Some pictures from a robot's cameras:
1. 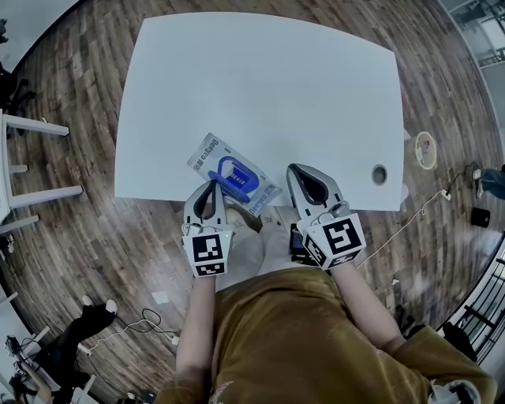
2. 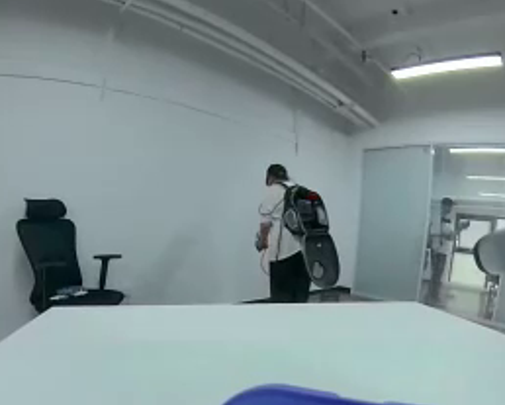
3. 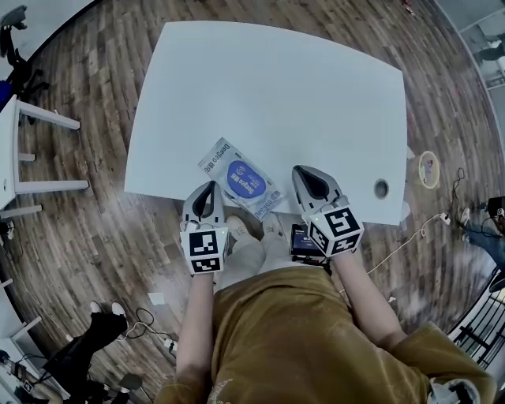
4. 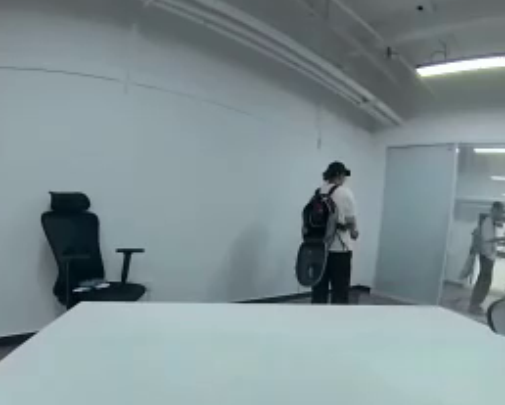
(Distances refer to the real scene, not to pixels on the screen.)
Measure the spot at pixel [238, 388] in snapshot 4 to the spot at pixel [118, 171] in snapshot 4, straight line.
I get 2.45 metres.
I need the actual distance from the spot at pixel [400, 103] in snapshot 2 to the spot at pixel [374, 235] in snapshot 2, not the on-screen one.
About 2.15 metres.
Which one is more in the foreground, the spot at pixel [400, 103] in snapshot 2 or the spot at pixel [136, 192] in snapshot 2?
The spot at pixel [136, 192] in snapshot 2 sits closer.
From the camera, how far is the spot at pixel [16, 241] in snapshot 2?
Around 1.86 metres.
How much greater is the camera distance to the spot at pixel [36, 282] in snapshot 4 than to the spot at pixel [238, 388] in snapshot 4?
It's 1.65 metres deeper.
